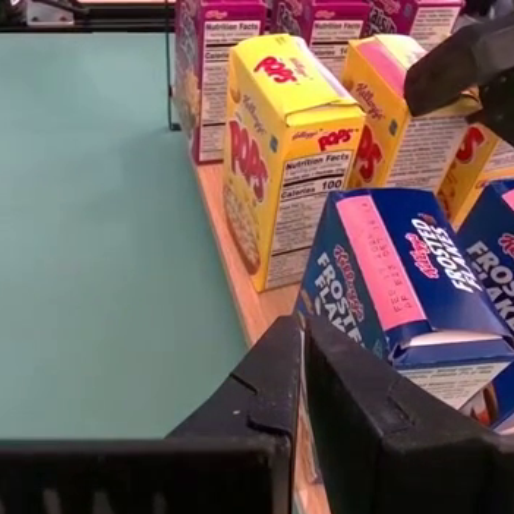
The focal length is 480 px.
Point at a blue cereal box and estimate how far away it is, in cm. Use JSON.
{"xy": [393, 286], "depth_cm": 14.2}
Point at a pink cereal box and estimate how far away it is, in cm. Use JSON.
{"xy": [328, 35], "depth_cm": 31.5}
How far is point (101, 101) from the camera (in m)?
0.485
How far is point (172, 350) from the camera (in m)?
0.308
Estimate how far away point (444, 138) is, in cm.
24.4
